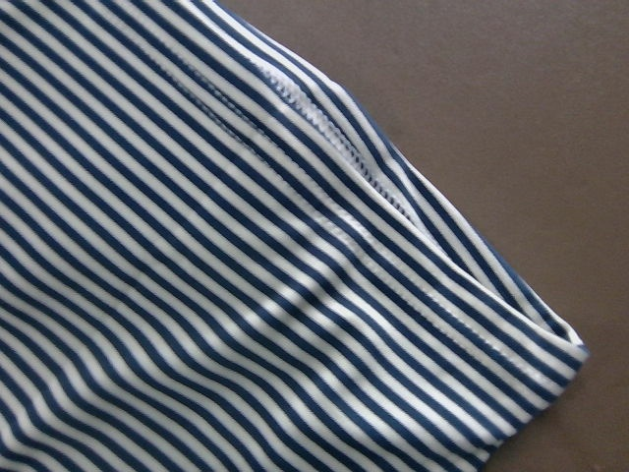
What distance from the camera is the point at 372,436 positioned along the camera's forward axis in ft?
0.46

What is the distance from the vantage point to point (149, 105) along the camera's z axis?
0.15m

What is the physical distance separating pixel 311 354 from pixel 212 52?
0.10m

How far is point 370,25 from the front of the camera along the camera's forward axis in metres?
0.16

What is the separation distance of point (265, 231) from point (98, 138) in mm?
63

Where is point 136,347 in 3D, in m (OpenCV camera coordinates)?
(-0.056, 0.035, 0.141)

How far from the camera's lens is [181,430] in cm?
14.3

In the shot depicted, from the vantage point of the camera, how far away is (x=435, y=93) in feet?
0.52

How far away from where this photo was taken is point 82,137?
0.15m

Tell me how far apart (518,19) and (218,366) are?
0.16 m

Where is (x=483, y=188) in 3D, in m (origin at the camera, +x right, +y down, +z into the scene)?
(0.057, -0.016, 0.155)

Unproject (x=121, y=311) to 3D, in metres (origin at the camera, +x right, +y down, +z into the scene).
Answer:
(-0.062, 0.025, 0.145)

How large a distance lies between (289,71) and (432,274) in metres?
0.08

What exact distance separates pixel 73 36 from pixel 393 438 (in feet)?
0.55

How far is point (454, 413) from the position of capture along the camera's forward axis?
0.14 meters

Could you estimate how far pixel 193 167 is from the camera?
14.8 centimetres

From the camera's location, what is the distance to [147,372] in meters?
0.14
